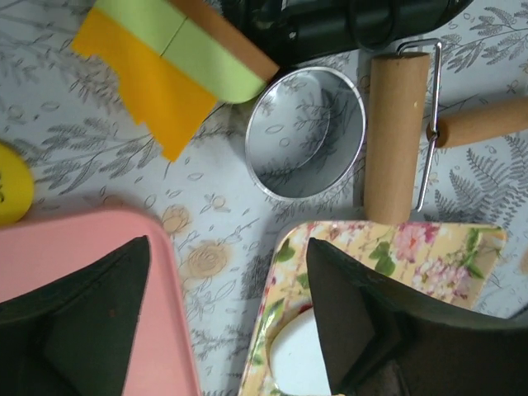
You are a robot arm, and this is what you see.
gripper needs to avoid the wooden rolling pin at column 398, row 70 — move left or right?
left

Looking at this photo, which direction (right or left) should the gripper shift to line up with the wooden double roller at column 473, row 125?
right

